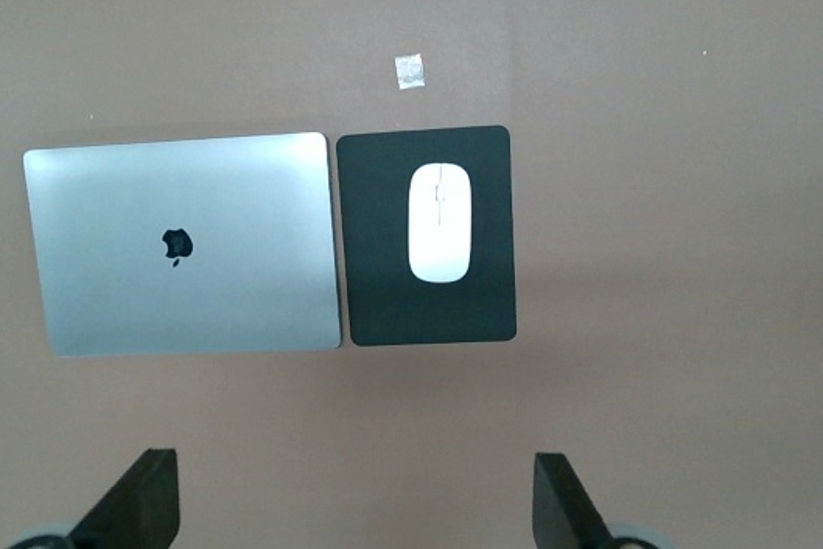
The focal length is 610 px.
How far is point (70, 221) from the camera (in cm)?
59.3
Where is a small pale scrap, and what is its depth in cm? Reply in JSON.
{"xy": [409, 64], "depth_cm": 55.4}
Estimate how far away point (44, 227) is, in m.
0.597
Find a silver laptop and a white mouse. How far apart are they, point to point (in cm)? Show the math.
Silver laptop: at (178, 246), depth ≈ 58.7 cm
White mouse: at (441, 185), depth ≈ 56.8 cm
Offset across the image ≈ 26.1 cm
Depth offset = 58.7 - 56.8 = 1.9 cm
Straight-line distance = sqrt(offset across the image^2 + depth offset^2) = sqrt(26.1^2 + 1.9^2) = 26.2 cm
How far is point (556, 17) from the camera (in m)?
0.538
